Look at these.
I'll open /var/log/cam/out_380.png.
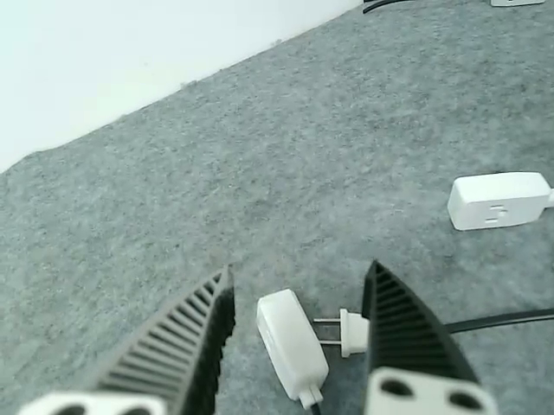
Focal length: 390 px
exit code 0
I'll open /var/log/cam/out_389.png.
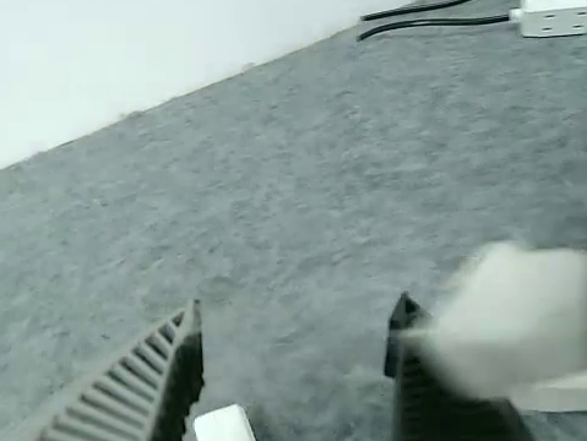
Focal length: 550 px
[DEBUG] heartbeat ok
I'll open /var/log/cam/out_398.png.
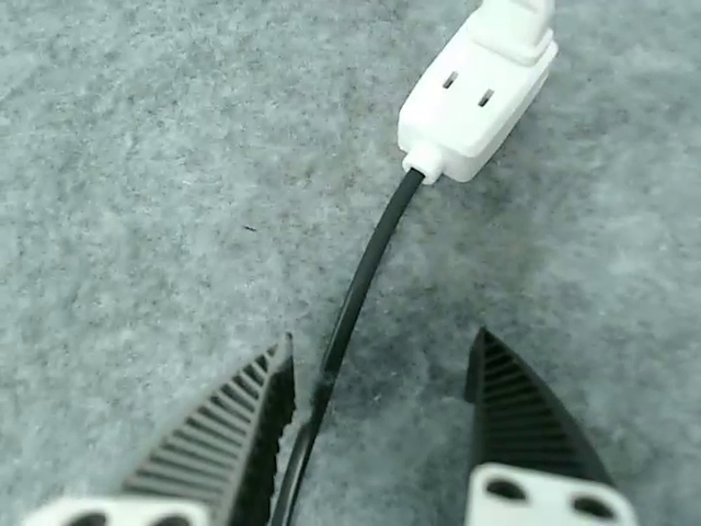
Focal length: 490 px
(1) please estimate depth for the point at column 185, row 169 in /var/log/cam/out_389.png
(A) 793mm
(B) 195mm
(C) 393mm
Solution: (C)
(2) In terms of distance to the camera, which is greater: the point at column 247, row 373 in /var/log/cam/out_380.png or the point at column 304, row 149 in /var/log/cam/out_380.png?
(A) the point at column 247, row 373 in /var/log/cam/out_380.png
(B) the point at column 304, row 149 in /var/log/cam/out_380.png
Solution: (B)
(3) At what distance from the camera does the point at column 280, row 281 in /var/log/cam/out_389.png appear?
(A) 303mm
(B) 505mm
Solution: (A)
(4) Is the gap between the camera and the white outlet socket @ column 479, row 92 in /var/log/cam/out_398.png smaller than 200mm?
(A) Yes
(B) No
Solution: (A)
